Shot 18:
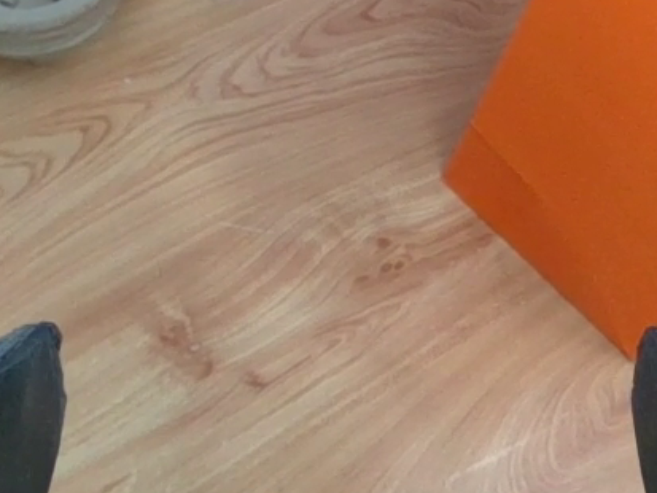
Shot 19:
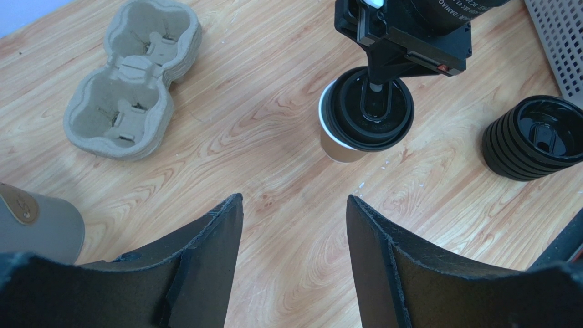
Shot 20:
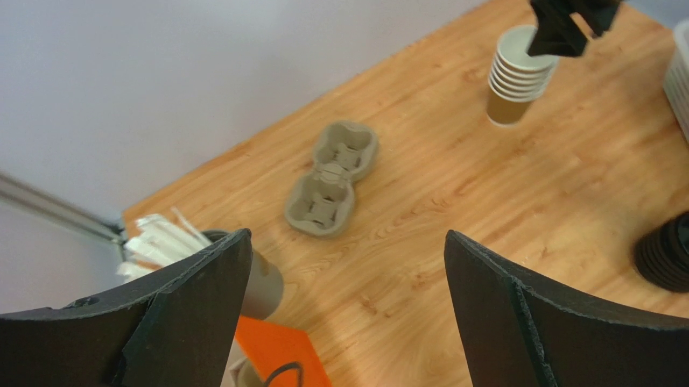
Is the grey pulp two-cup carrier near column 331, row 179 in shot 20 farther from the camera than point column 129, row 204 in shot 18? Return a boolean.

true

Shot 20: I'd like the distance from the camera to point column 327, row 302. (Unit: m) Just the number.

0.556

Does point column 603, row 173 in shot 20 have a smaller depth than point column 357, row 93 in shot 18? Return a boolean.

false

